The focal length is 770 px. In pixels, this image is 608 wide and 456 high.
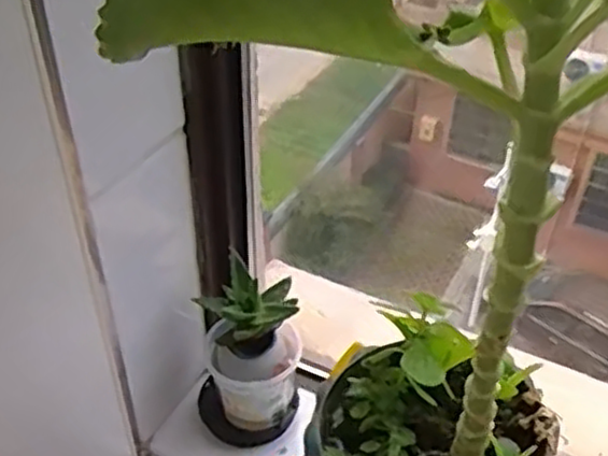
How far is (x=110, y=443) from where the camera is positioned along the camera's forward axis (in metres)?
0.689

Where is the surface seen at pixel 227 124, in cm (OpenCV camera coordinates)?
(-6.2, -8.4, 62.9)

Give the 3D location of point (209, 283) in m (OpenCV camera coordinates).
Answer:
(-0.087, 0.051, 0.709)

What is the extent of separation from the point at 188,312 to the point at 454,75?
1.715 ft

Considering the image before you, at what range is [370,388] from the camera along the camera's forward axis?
481 mm

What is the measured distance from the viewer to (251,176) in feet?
2.213

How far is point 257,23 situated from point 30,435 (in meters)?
0.492

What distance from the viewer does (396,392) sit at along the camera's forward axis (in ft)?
1.569

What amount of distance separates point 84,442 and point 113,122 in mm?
292

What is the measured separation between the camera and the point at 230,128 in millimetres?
632

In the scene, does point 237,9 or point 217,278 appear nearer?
point 237,9

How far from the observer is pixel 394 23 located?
10.67 inches

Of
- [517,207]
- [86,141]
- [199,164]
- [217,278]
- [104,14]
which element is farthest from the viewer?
[217,278]

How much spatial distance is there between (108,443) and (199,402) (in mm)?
105

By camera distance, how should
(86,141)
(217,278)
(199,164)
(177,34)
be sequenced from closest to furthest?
(177,34) → (86,141) → (199,164) → (217,278)

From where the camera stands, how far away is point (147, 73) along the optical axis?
0.562 m

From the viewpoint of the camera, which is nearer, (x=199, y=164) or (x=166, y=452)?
(x=199, y=164)

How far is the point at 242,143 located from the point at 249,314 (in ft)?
0.494

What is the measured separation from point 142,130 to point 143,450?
1.020ft

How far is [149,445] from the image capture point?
2.395 ft

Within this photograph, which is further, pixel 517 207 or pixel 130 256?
pixel 130 256

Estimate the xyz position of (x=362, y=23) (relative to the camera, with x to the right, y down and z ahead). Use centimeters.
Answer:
(2.1, -7.2, 27.2)

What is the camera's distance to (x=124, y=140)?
58.7 cm
